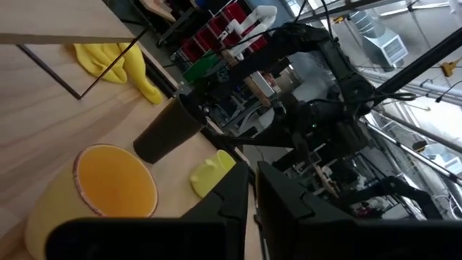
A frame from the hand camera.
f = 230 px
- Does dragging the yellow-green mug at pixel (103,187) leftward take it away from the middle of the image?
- Yes.
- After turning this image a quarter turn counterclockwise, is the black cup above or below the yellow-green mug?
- Above.
